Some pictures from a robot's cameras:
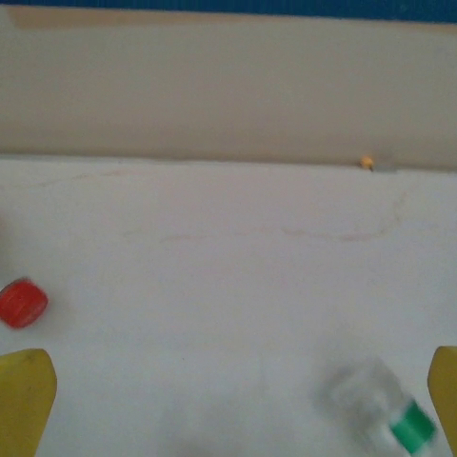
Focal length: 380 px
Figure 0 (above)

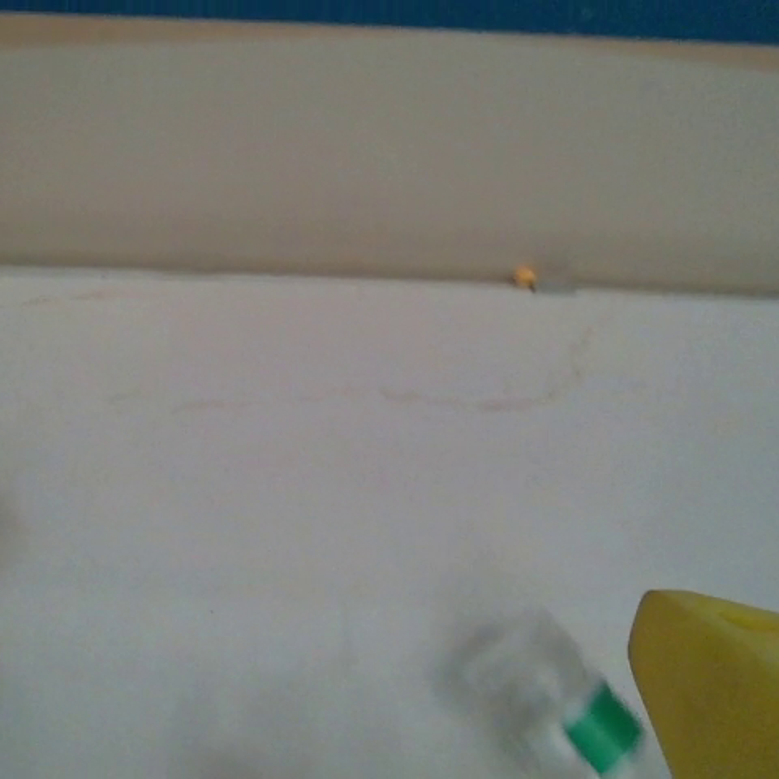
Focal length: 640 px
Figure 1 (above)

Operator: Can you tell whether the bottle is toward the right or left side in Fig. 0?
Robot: right
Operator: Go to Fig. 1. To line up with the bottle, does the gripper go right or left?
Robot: right
